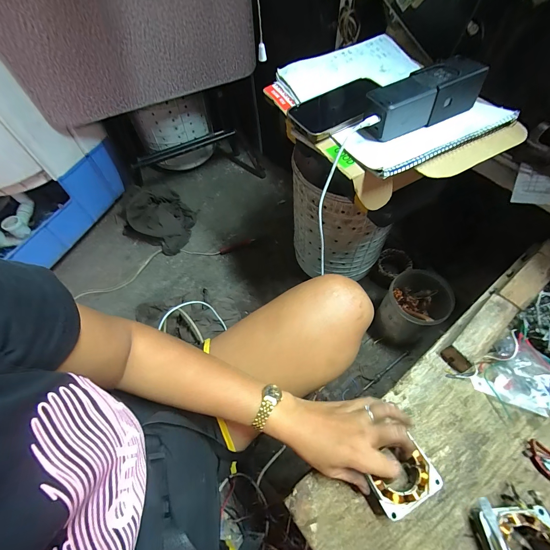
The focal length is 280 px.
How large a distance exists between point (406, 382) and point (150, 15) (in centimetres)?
90.0

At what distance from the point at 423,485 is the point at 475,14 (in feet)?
2.282

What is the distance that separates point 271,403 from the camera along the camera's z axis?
33.3cm

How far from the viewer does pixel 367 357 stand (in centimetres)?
75.3

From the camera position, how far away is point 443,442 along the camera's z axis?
0.374 meters

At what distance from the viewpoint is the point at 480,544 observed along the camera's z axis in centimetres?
32.2

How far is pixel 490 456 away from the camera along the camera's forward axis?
1.188 feet

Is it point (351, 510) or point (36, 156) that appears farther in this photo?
point (36, 156)

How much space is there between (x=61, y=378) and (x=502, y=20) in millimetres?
742

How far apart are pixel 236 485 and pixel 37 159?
36.37 inches

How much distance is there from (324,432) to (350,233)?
1.336 ft

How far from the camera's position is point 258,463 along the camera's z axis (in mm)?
649

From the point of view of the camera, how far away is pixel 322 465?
32.4 cm

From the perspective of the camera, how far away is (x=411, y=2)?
1.719 feet

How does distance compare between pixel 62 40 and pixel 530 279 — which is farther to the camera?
pixel 62 40

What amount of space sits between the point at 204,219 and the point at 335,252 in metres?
0.544

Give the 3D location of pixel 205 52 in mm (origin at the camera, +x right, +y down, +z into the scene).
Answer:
(-176, -560, 718)

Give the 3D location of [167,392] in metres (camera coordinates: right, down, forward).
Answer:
(-0.125, 0.137, 0.331)

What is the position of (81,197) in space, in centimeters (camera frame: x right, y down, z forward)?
(-59.1, -23.7, 86.9)

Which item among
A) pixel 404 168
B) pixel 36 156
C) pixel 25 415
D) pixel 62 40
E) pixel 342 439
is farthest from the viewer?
pixel 36 156

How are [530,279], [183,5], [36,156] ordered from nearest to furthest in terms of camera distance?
[530,279], [183,5], [36,156]

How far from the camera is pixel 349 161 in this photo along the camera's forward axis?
0.395 meters

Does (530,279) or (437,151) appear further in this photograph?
(530,279)
